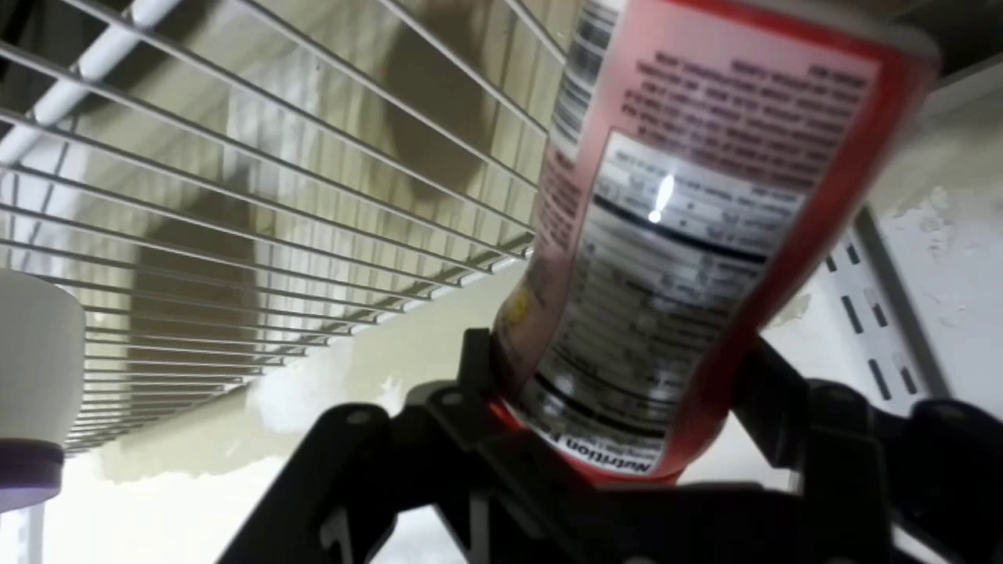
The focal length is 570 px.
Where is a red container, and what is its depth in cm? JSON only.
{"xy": [736, 103], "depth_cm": 9.0}
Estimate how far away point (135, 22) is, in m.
0.142
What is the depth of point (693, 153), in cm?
9.6
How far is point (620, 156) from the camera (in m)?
0.102
